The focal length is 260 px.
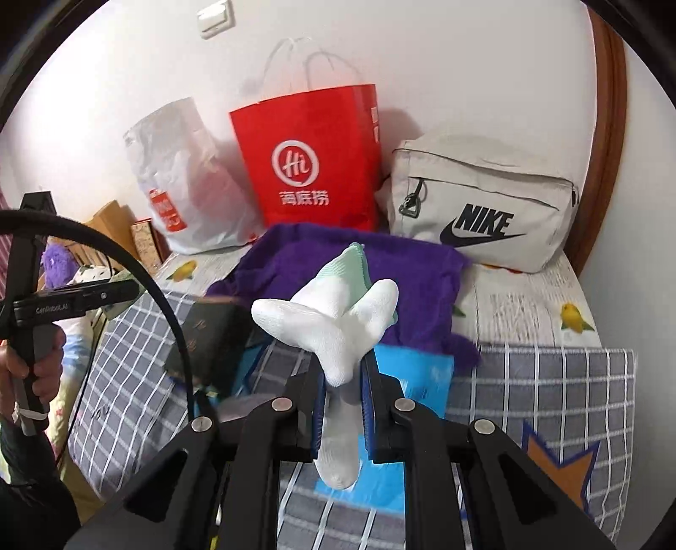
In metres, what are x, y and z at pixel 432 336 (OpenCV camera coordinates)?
(0.099, 0.054, 0.275)

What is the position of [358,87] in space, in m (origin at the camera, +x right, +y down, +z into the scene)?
(0.022, -0.291, 0.296)

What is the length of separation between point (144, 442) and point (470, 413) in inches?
16.13

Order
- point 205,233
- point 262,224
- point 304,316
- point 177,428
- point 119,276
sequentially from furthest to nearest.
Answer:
point 262,224
point 205,233
point 177,428
point 119,276
point 304,316

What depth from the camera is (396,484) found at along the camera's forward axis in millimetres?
158

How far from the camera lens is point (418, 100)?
1.231ft

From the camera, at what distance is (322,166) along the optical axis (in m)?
0.379

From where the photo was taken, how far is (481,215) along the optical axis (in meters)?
0.343

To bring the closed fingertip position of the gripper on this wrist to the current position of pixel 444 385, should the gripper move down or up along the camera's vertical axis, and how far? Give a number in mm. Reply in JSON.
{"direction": "down", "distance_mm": 51}

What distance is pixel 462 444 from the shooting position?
0.200 feet

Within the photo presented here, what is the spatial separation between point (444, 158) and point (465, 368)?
302 mm

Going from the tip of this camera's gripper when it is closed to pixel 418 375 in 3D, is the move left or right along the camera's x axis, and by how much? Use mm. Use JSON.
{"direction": "right", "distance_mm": 68}

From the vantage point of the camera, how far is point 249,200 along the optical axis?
19.67 inches

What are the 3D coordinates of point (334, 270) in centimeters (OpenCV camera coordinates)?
(-0.5, -1.1, 15.5)

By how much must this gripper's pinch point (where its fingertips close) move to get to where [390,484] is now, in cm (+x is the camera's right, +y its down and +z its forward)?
(3.5, 11.6, 2.9)

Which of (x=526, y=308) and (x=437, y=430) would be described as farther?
(x=526, y=308)

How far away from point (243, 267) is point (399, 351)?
0.968ft

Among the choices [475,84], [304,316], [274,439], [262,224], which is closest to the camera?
[274,439]

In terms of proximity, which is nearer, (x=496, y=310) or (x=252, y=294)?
(x=496, y=310)

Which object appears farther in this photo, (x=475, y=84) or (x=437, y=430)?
(x=475, y=84)

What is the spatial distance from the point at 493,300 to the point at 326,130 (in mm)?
352

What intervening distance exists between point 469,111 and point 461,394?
0.472m

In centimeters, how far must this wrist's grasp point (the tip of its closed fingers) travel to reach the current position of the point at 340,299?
3.1

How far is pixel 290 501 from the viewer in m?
0.192

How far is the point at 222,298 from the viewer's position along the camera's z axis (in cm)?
32.3

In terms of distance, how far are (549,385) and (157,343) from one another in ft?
1.908

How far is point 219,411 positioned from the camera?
261mm
